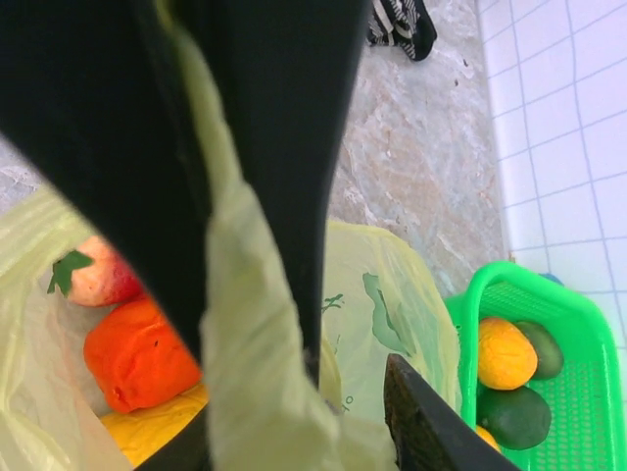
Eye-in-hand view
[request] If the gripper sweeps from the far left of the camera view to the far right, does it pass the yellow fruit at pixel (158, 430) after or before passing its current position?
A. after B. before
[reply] B
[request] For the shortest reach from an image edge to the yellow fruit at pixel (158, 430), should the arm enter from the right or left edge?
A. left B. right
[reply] A
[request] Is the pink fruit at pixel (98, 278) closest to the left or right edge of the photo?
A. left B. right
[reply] A
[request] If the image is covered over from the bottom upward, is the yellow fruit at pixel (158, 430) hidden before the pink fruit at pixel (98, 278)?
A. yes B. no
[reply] A
